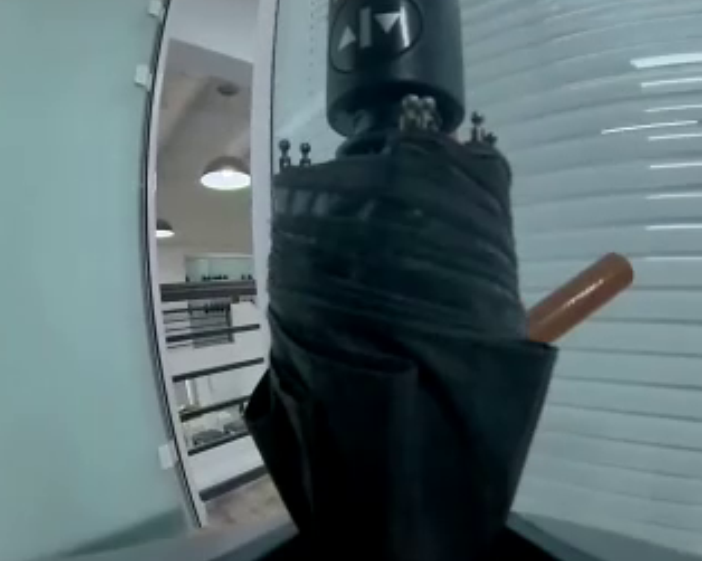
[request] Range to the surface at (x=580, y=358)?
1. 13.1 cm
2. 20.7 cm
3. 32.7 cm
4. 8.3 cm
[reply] 2.
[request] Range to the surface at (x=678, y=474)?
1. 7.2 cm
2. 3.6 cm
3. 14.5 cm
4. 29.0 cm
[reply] 3.
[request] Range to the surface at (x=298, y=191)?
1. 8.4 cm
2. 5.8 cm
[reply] 1.
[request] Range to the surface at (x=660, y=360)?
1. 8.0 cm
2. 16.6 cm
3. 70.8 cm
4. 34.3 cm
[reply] 2.
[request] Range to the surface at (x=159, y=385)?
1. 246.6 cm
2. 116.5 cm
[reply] 2.
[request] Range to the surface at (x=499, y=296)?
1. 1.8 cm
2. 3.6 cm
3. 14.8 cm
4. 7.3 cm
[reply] 4.
